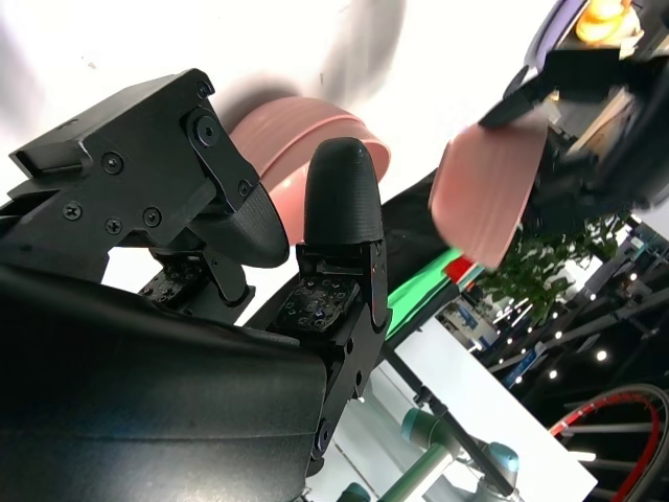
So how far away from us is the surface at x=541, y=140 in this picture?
26.2 cm
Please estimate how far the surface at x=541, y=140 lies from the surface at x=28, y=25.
27.3 cm
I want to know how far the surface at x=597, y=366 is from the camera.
462.1 cm
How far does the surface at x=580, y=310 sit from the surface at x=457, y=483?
370.0 cm
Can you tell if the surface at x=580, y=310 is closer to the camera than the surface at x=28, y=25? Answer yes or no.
no
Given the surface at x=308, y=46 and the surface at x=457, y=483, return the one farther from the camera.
the surface at x=457, y=483
